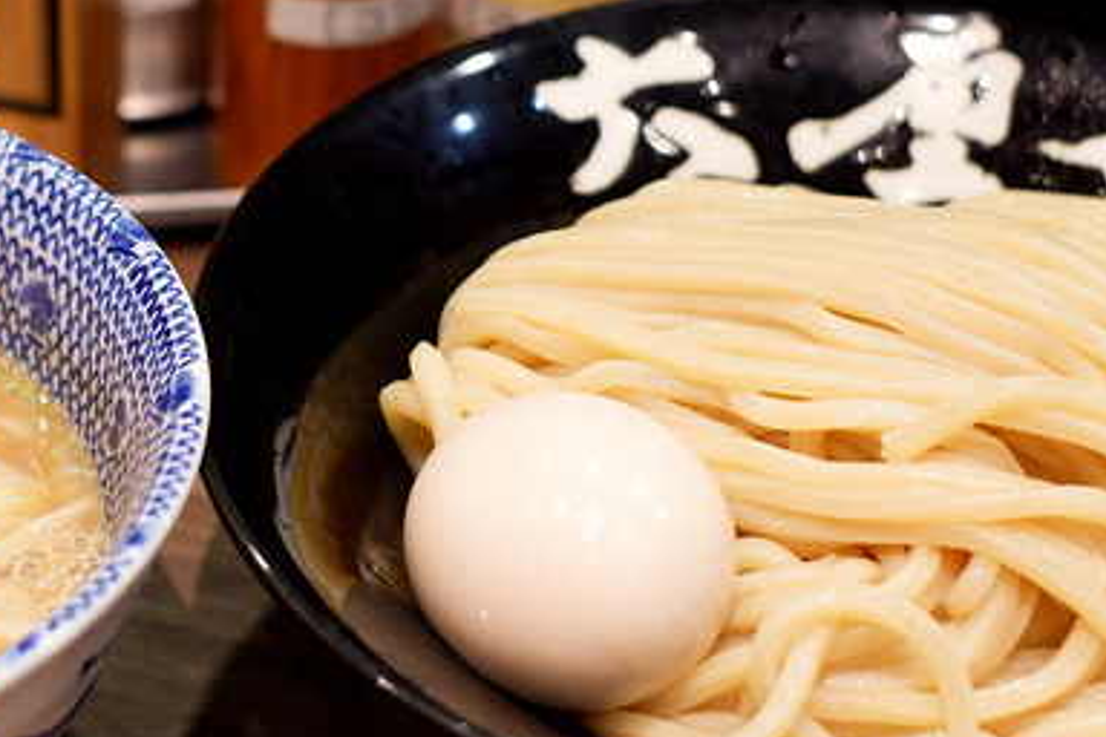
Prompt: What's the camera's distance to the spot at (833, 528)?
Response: About 19.5 inches from the camera.

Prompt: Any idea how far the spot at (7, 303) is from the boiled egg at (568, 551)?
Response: ~4.3 inches

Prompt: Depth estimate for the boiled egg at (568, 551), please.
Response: The boiled egg at (568, 551) sits about 18.4 inches away.

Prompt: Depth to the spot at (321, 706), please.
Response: Depth: 20.5 inches.

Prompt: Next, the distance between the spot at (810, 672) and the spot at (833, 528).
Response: approx 1.1 inches

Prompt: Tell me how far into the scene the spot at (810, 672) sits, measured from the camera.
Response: I'd estimate 18.7 inches.

